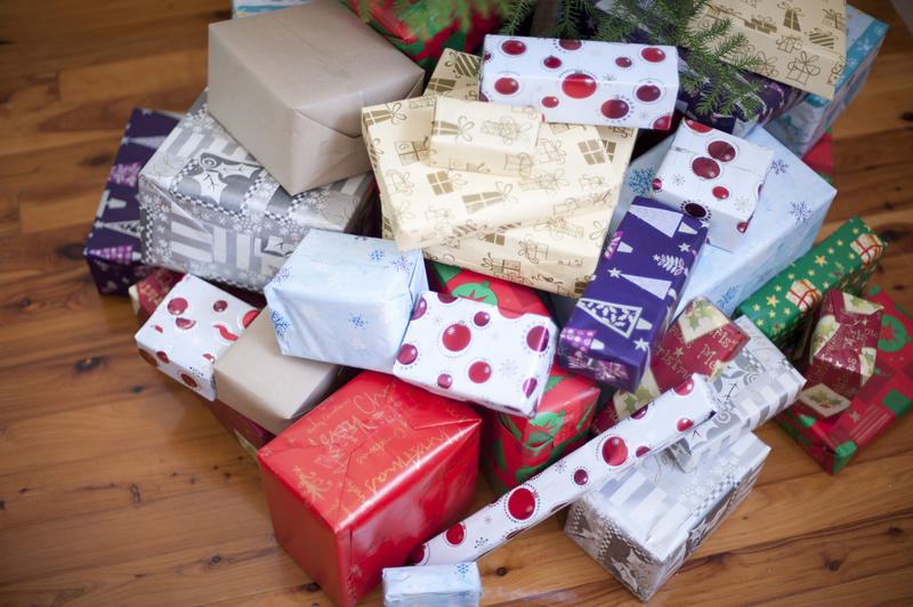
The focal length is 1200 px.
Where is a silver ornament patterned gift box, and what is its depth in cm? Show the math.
Location: (231, 207)
Opposite edges: (139, 191), (356, 225)
Size in pixels = √((356 - 139)² + (225 - 191)²) = 220 px
Real size ≈ 24.8 cm
Distance from the camera = focal length × real size / size in pixels = 1200 × 24.8 / 220 = 135.3 cm
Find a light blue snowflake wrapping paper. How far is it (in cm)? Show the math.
Location: (761, 236)
Opposite edges: (606, 241), (830, 207)
Size in pixels = √((830 - 606)² + (241 - 207)²) = 227 px
Real size ≈ 25.8 cm
Distance from the camera = focal length × real size / size in pixels = 1200 × 25.8 / 227 = 136.4 cm
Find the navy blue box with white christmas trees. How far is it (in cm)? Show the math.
Location: (631, 294)
Opposite edges: (590, 377), (672, 210)
Size in pixels = √((672 - 590)² + (377 - 210)²) = 186 px
Real size ≈ 19.3 cm
Distance from the camera = focal length × real size / size in pixels = 1200 × 19.3 / 186 = 124.5 cm
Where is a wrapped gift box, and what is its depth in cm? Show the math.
Location: (572, 476)
Opposite edges: (417, 563), (709, 394)
Size in pixels = √((709 - 417)² + (563 - 394)²) = 337 px
Real size ≈ 34.7 cm
Distance from the camera = focal length × real size / size in pixels = 1200 × 34.7 / 337 = 123.6 cm
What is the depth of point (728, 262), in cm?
133.1
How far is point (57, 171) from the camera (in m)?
1.62
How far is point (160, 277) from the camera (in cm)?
141.6
